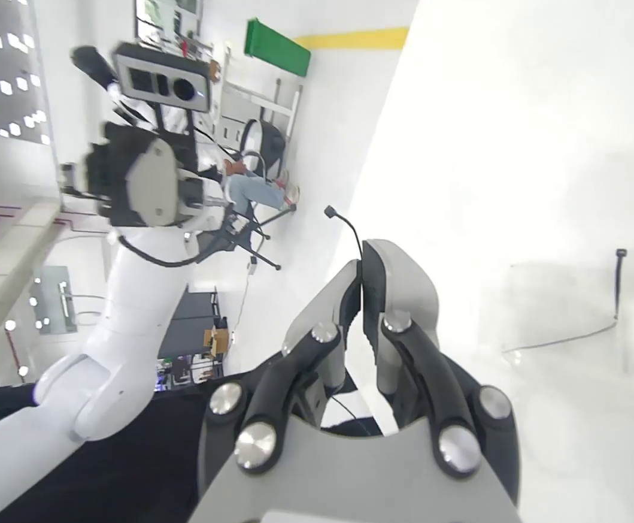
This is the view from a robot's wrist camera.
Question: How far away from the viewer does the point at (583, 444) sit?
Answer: 178 millimeters from the camera.

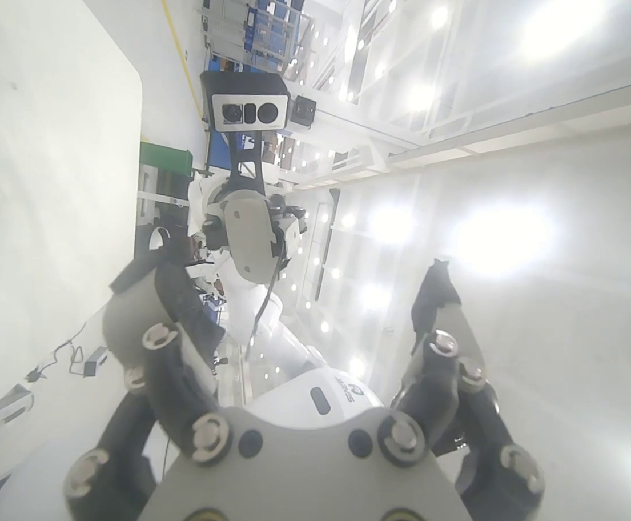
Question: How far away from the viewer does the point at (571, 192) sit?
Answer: 2292 millimeters from the camera.

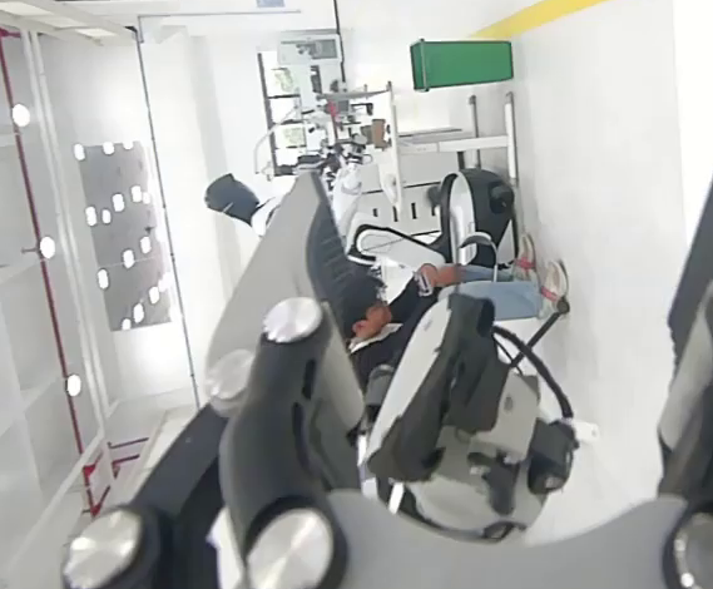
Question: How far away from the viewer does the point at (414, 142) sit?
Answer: 2883 millimeters from the camera.

